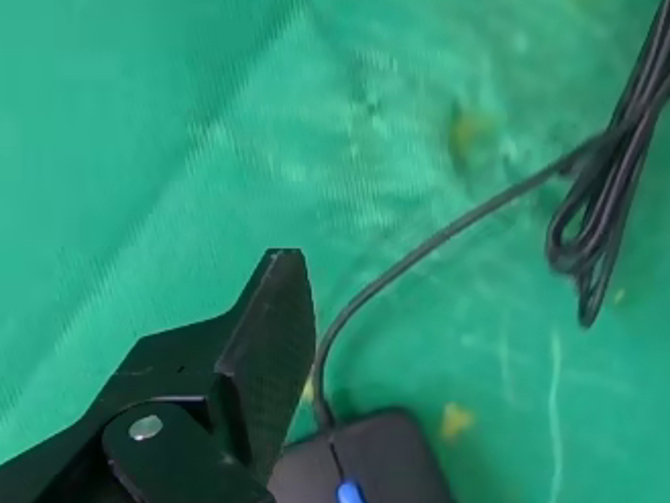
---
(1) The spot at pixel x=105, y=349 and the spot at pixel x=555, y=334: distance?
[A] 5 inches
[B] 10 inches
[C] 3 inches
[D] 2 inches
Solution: A
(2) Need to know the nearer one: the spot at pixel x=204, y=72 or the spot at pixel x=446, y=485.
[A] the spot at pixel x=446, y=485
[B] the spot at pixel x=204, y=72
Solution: B
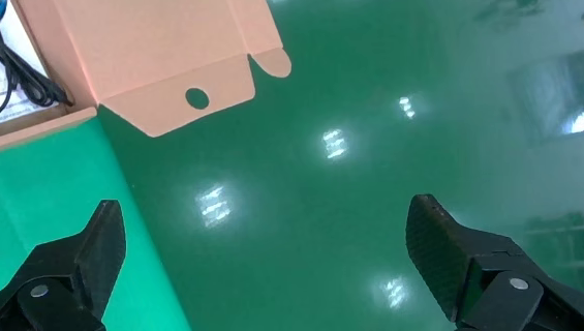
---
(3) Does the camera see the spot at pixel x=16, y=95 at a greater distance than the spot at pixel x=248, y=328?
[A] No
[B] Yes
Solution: A
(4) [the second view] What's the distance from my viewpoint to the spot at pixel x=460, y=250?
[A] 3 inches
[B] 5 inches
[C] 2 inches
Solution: B
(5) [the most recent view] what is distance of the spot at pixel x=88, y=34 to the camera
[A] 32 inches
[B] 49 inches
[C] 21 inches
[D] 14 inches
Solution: D
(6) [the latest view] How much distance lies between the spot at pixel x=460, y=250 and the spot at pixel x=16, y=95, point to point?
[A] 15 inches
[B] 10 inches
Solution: A
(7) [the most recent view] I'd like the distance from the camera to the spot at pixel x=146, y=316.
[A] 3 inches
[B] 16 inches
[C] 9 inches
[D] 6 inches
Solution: B
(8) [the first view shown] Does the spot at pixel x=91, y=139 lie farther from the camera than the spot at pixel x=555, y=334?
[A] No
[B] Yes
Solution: A
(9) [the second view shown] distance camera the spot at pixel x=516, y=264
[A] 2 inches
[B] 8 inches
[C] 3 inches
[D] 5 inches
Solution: D
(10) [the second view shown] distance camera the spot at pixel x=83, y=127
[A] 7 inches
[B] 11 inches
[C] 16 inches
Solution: C
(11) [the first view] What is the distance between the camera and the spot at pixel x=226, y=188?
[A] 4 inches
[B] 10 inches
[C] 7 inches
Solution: B
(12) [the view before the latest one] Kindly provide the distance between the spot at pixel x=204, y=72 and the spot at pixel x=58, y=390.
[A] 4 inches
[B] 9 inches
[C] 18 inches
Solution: A
